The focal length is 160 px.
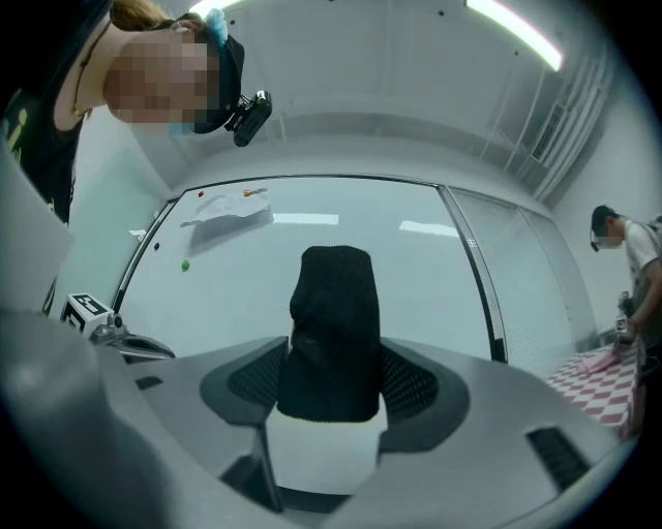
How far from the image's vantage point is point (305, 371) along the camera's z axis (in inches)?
3.26

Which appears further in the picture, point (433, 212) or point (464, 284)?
point (433, 212)

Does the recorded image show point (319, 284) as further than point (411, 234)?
No

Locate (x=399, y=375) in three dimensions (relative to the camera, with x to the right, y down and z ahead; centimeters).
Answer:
(3.6, 6.1, 6.9)

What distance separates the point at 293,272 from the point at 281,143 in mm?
1530

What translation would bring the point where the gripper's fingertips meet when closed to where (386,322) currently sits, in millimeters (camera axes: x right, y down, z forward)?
(111, 65, 174)

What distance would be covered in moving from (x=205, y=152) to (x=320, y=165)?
1721 millimetres

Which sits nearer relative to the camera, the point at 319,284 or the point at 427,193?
the point at 319,284

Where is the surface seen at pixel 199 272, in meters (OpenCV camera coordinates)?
(-0.359, 0.029, 0.347)

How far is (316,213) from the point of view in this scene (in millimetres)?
430

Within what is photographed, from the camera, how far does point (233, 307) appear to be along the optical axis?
0.30 metres

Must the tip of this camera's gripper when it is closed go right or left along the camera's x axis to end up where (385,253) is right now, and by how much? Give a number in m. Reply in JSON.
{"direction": "right", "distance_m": 0.132}

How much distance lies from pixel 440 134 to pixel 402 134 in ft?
1.49

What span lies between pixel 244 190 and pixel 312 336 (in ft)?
2.00

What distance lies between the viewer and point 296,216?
427 mm

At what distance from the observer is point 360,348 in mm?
88

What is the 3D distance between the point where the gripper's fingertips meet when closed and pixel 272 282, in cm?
25.6

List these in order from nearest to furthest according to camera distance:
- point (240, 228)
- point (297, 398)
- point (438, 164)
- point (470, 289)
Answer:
point (297, 398)
point (470, 289)
point (240, 228)
point (438, 164)

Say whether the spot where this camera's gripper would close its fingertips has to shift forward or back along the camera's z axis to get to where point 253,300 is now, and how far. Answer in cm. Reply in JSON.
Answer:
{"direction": "forward", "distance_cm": 20.4}

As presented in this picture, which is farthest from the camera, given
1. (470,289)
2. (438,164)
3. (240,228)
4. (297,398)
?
(438,164)

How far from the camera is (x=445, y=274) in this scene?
0.32 m

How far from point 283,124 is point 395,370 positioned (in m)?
2.12

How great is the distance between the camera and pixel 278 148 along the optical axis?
120.6cm

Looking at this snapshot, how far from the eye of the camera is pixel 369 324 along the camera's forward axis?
9.4 centimetres

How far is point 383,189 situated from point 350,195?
0.12 metres

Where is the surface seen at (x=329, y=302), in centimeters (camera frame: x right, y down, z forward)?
(-0.2, 2.6, 9.7)

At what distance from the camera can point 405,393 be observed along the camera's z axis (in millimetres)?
62
